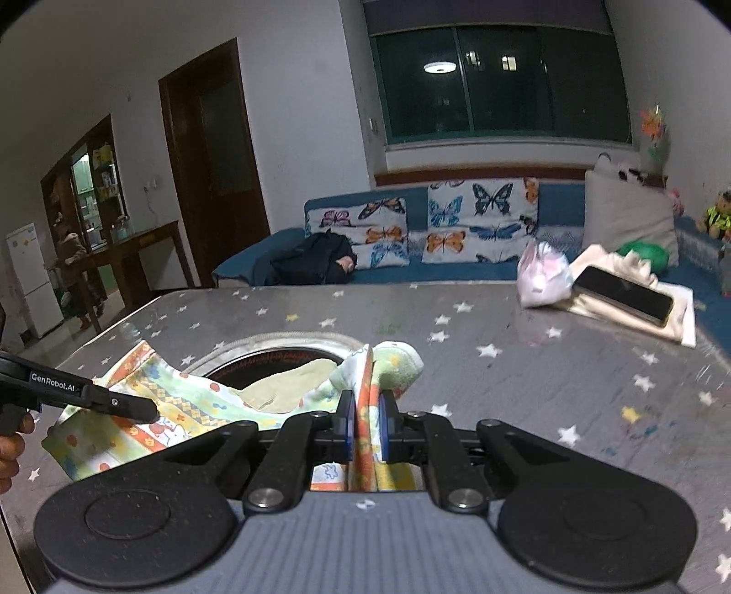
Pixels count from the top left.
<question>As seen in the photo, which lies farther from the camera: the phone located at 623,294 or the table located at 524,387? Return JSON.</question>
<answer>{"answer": "phone"}</answer>
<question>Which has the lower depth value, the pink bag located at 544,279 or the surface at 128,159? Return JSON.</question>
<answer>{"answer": "pink bag located at 544,279"}</answer>
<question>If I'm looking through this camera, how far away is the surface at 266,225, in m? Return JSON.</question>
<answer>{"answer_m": 2.345}</answer>
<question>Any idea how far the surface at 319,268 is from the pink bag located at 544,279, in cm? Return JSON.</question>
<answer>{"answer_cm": 118.1}</answer>
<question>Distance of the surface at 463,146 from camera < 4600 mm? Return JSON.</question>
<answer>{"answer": true}</answer>
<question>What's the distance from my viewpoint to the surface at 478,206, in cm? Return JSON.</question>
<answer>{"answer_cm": 166.7}</answer>
